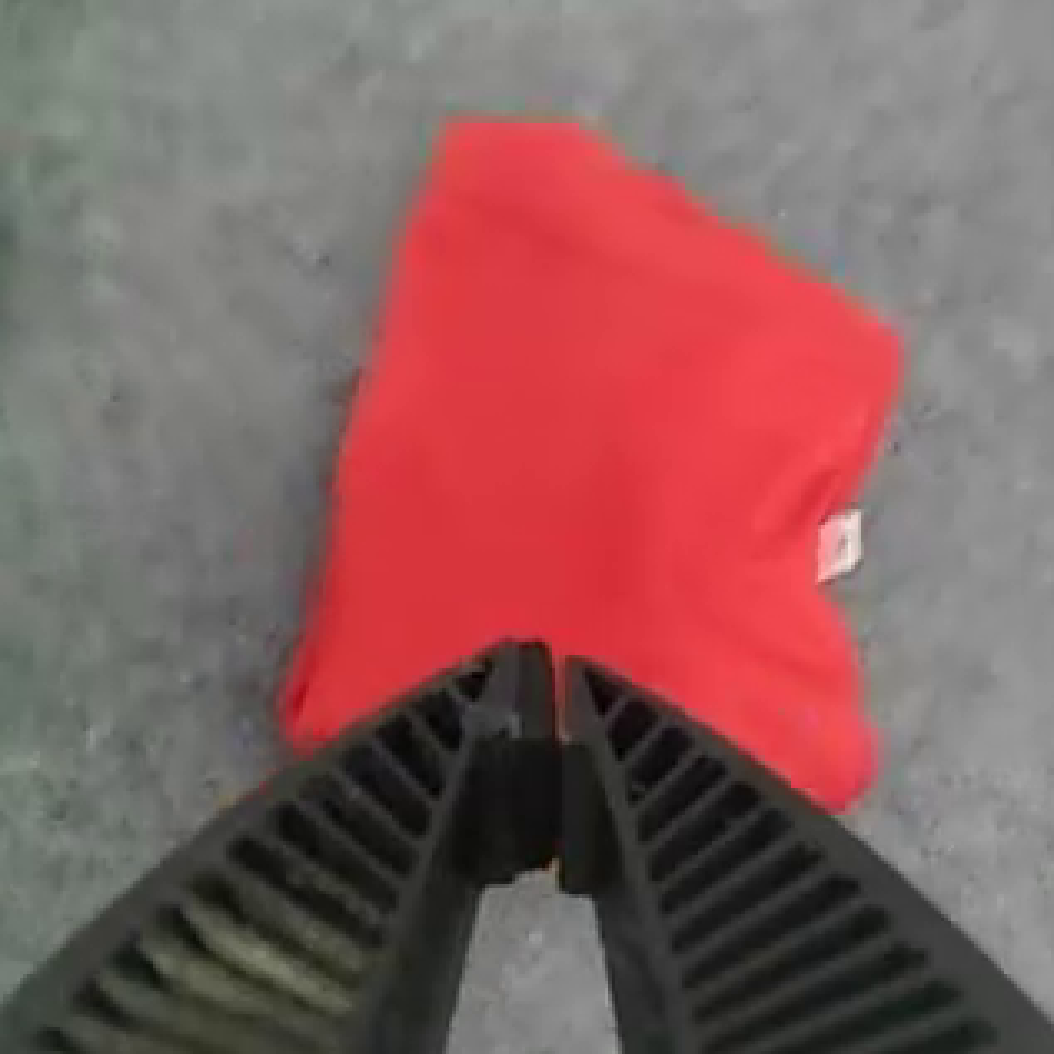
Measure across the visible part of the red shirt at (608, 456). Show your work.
Actual span ≈ 12.6 cm
Opposite edges: (347, 427), (859, 485)
Apparent span = √((859 − 347)² + (485 − 427)²) = 515 px
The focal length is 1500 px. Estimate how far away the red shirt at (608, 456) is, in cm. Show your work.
Distance from the camera = focal length × actual span ÷ apparent span = 1500 × 12.6 ÷ 515 = 36.7 cm
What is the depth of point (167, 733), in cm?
33.0
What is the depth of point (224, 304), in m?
0.366
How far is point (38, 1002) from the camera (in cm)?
8.5
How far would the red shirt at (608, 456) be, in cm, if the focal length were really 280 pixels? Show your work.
Distance from the camera = focal length × actual span ÷ apparent span = 280 × 12.6 ÷ 515 = 6.9 cm
